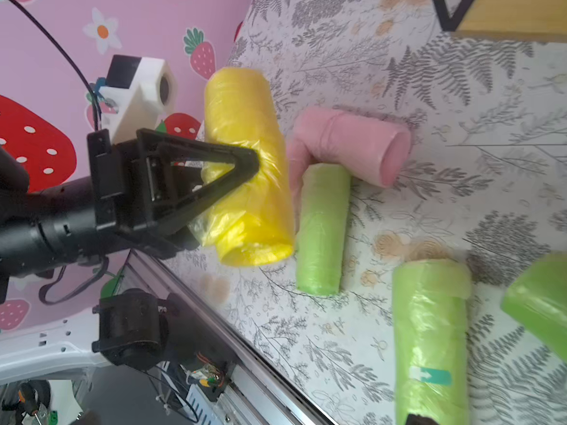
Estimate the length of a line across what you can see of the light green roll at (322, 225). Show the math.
True size ≈ 13.8 cm
Edges: (316, 295), (328, 164)
Apparent size = sqrt((328 - 316)^2 + (295 - 164)^2) = 132 px
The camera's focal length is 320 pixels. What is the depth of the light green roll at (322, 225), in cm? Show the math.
Depth = focal length * true size / apparent size = 320 * 13.8 / 132 = 33.5 cm
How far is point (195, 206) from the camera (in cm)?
20.1
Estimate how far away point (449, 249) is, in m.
0.302
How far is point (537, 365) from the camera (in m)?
0.244
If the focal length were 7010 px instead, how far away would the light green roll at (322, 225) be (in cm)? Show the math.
Depth = focal length * true size / apparent size = 7010 * 13.8 / 132 = 732.9 cm
